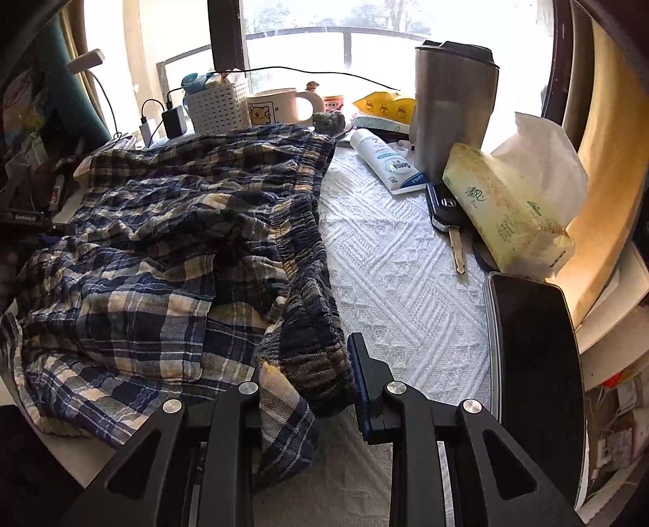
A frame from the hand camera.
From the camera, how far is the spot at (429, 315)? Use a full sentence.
Seen from the camera, the spot at (429, 315) lies at a depth of 14.7 centimetres.
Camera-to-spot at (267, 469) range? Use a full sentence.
The spot at (267, 469) has a depth from the camera of 6.8 centimetres.
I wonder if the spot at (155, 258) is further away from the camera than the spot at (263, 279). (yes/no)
yes
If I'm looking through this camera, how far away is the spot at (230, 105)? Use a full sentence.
The spot at (230, 105) lies at roughly 32.3 centimetres from the camera.
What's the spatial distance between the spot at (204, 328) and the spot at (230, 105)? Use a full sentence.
As the crow flies, the spot at (204, 328) to the spot at (230, 105) is 37.8 centimetres.
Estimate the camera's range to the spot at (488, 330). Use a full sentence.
From the lens, the spot at (488, 330) is about 12.4 centimetres away.
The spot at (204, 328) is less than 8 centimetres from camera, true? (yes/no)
no
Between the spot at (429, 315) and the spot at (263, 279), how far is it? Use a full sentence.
A string stretched from the spot at (263, 279) to the spot at (429, 315) would measure 10.6 centimetres.
